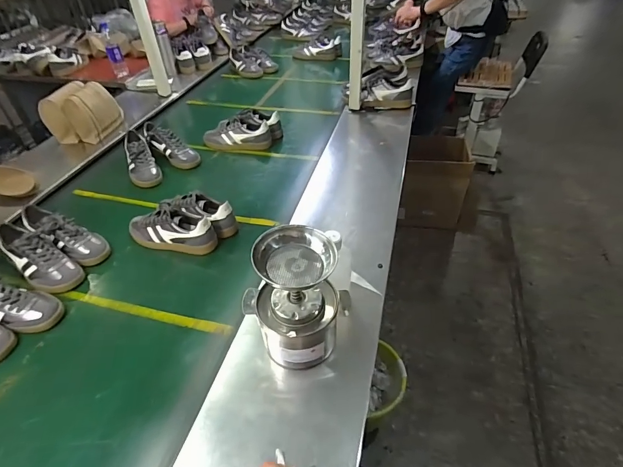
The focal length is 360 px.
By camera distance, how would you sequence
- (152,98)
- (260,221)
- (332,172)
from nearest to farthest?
1. (260,221)
2. (332,172)
3. (152,98)

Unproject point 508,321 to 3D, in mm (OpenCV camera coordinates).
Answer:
(852, 379, 1575)

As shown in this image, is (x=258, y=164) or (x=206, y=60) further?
(x=206, y=60)

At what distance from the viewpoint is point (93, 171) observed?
4.067ft

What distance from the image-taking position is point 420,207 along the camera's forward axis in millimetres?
1903

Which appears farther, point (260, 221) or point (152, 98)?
point (152, 98)

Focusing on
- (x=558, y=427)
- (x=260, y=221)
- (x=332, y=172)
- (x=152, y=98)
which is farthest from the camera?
(x=152, y=98)

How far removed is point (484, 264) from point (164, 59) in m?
1.90

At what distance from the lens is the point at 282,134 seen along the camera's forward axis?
140.6cm

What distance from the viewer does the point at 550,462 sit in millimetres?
1174

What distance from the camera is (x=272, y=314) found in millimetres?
617

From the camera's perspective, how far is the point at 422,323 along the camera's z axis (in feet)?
5.18

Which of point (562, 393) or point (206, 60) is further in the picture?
point (206, 60)

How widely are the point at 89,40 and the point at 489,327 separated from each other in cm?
253.7

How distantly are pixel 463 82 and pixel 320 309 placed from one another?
2102 millimetres

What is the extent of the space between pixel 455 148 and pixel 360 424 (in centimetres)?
168.2

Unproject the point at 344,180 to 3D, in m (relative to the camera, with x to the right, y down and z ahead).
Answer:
(0.101, -0.163, 1.112)

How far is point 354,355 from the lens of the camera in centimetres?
69.0

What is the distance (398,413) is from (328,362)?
30.05 inches

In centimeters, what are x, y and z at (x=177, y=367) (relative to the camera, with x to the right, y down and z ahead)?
(-25.6, 25.6, 69.4)

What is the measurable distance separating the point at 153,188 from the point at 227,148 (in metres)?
0.30

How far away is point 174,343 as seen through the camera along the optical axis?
2.395 feet

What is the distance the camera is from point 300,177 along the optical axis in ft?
3.77
